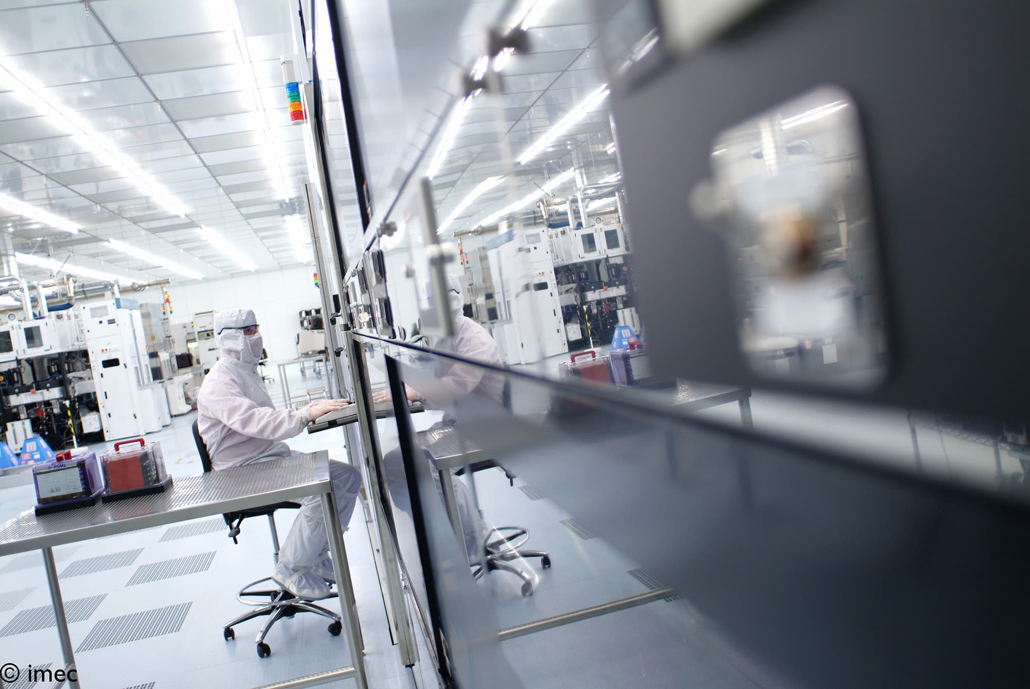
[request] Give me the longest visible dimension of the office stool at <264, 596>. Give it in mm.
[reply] 1153
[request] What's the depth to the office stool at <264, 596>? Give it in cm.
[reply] 397.8
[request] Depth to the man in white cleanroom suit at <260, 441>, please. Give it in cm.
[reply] 403.2
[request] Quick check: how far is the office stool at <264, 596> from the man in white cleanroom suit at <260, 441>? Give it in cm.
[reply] 78.5
